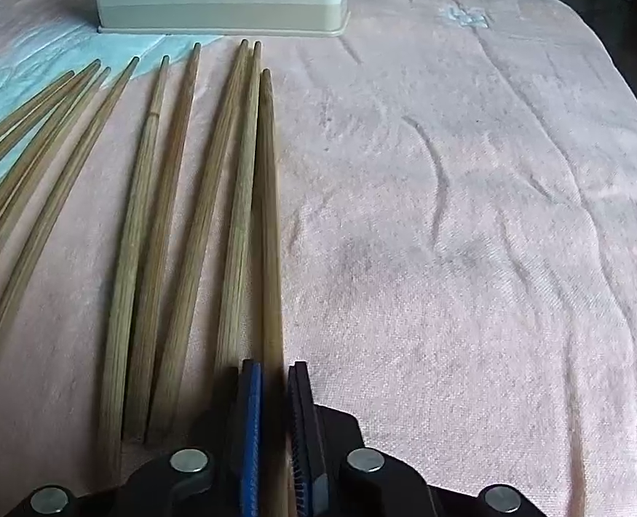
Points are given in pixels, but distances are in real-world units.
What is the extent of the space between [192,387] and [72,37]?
32.0cm

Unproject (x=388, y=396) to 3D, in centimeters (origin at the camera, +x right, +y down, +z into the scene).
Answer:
(2.1, 4.0, 12.5)

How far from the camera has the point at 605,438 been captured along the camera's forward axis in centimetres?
11.5

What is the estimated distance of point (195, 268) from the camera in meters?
0.149

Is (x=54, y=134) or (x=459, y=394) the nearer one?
(x=459, y=394)

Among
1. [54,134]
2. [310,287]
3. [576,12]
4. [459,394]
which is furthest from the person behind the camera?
[576,12]

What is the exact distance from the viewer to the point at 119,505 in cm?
5.8

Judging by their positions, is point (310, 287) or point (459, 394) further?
point (310, 287)

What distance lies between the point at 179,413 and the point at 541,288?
13.0 cm

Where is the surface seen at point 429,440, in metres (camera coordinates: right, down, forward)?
(0.032, 0.051, 0.117)

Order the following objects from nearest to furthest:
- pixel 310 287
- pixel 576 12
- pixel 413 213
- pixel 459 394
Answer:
pixel 459 394 → pixel 310 287 → pixel 413 213 → pixel 576 12

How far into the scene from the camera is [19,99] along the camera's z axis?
0.229 meters

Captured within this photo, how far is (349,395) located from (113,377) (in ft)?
0.231

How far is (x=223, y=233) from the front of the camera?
0.532ft

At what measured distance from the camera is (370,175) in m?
0.183

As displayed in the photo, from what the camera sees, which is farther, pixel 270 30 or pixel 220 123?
pixel 270 30

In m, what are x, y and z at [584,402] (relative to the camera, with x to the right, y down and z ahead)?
(0.089, 0.046, 0.124)

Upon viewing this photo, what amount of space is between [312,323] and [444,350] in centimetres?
4.3

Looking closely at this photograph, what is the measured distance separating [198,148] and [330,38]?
139 mm

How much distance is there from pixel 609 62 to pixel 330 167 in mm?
313

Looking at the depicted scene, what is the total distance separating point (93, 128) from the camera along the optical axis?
196mm

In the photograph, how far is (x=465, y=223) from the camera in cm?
16.8

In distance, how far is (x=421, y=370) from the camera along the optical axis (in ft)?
0.429
